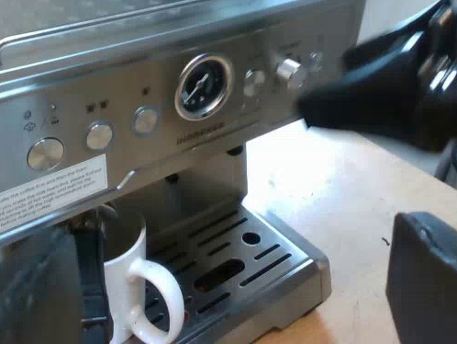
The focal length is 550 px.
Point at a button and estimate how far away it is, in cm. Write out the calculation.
Position in the image: (99, 133)
Opposite edges: (96, 150), (102, 123)
Span in pixels = sqrt((102 - 96)^2 + (150 - 123)^2) = 28 px
Physical span ≈ 1.6 cm
Distance from the camera = focal length * physical span / span in pixels = 550 * 1.6 / 28 = 31.4 cm
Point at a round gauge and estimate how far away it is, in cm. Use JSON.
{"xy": [204, 86], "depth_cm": 34.1}
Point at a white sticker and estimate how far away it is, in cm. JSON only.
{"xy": [44, 192], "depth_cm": 29.3}
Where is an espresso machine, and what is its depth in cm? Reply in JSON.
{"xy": [146, 40], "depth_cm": 29.8}
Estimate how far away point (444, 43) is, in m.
0.268
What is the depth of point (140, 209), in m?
0.514
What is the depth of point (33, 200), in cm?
29.1
